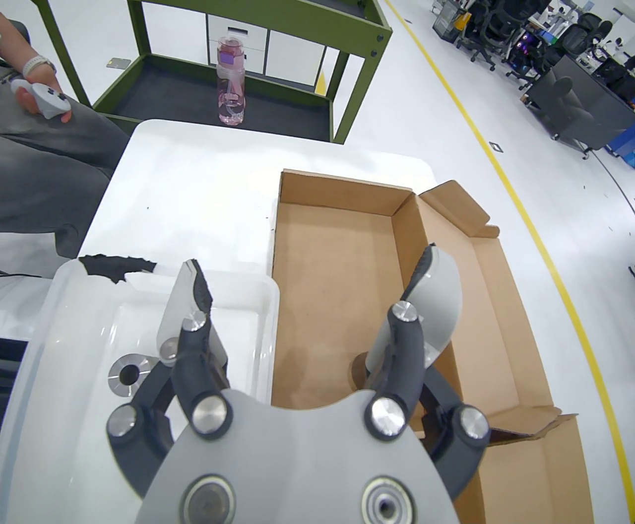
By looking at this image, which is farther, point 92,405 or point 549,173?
point 549,173

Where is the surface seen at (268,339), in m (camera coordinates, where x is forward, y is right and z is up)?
(0.212, -0.037, -0.078)

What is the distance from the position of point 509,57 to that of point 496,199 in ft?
11.560

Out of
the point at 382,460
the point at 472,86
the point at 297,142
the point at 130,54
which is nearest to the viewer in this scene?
the point at 382,460

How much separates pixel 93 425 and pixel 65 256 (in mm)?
521

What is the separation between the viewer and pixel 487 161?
178.6cm

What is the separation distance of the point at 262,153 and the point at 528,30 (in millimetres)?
4722

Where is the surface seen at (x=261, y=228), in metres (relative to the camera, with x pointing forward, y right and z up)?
(0.373, -0.077, 0.039)

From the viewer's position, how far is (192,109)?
2.354ft

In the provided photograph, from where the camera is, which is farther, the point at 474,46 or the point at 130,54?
the point at 474,46

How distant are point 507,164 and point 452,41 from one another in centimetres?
263.1

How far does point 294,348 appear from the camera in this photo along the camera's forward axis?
0.986ft

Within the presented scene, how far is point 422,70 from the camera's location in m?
2.330

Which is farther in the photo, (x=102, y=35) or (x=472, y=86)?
(x=472, y=86)

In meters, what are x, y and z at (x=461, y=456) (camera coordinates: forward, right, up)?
(0.061, 0.043, -0.057)

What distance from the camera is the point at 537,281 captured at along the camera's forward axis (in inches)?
51.49

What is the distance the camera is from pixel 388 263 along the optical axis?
38.4 centimetres

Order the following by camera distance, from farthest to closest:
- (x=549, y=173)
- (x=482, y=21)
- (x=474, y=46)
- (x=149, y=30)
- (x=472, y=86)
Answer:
(x=474, y=46) → (x=482, y=21) → (x=472, y=86) → (x=549, y=173) → (x=149, y=30)

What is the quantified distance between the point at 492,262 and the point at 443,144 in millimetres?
1670

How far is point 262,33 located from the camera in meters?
1.406

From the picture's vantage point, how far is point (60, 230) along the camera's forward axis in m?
0.499

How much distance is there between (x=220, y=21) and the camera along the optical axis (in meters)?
1.336

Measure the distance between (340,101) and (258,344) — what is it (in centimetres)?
191.7
